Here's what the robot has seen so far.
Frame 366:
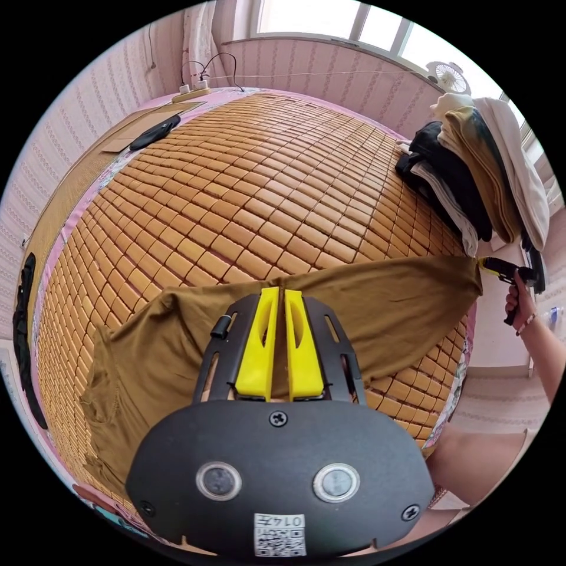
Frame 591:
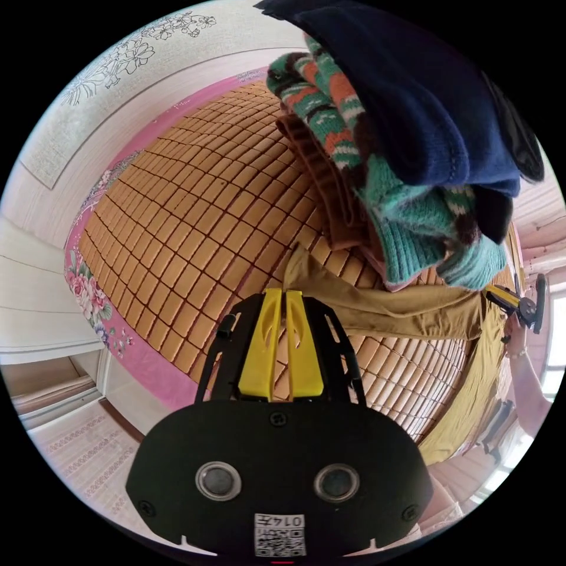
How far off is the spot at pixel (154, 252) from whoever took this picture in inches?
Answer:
6.4 inches
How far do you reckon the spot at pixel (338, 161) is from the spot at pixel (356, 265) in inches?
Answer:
4.6 inches
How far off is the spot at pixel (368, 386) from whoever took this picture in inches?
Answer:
6.8 inches
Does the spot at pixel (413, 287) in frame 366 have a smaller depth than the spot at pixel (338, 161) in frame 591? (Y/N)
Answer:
N
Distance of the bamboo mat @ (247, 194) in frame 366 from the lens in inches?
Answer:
8.9 inches
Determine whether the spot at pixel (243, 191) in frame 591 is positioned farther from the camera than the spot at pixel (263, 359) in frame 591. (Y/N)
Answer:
Y
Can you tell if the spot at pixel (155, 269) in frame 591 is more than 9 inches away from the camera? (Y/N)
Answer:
N
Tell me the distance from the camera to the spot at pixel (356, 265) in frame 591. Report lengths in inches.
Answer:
7.2 inches
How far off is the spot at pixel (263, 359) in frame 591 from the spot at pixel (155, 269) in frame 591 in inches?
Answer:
7.0 inches
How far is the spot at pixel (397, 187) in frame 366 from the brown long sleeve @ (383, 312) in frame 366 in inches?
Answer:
11.6 inches
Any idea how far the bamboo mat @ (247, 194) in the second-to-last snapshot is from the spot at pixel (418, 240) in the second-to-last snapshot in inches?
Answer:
12.3 inches
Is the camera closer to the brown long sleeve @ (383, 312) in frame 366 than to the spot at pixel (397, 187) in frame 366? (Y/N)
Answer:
Y
